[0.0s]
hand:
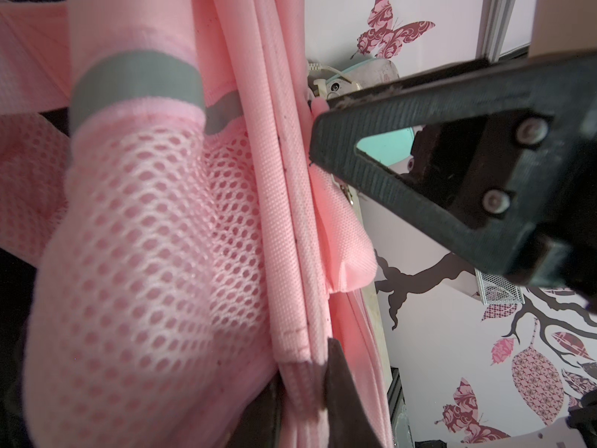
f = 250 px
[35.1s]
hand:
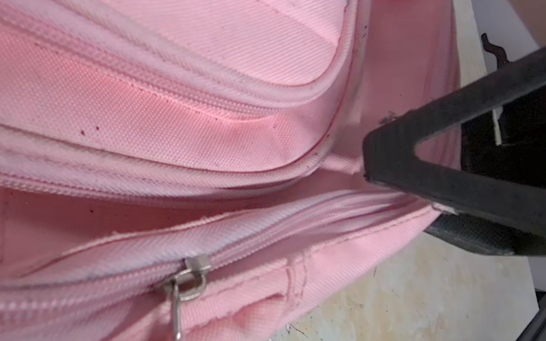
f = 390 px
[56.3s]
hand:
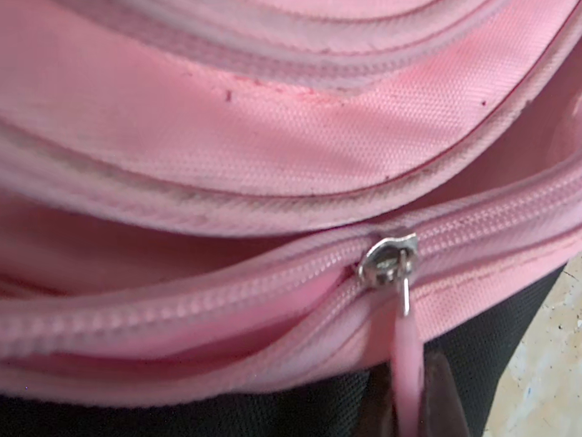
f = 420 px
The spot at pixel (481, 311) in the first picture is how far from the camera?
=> 62.8 cm
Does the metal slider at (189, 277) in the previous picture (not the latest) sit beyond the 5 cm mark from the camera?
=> yes
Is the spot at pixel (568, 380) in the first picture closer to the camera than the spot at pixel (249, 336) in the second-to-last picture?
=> no
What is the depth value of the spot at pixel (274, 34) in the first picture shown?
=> 7.7 cm
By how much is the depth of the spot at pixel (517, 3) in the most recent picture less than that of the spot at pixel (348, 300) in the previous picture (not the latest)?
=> 20.4 cm
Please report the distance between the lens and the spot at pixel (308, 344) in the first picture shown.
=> 7.2 cm
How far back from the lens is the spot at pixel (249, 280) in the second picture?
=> 10.4 cm
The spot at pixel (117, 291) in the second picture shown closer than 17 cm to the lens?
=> yes
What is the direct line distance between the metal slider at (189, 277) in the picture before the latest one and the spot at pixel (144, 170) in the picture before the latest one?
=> 2.7 cm
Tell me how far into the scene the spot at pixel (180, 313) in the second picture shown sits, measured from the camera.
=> 8.7 cm
